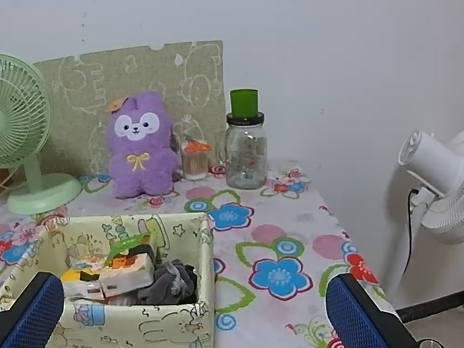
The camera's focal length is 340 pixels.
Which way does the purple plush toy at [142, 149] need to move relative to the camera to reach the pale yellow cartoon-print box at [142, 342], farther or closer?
Closer.
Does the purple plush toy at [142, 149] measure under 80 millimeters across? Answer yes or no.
No.
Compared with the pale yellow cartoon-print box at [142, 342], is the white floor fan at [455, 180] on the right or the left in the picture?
Right.
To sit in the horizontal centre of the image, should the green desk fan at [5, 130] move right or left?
Right.
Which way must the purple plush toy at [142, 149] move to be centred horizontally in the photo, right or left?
Right.
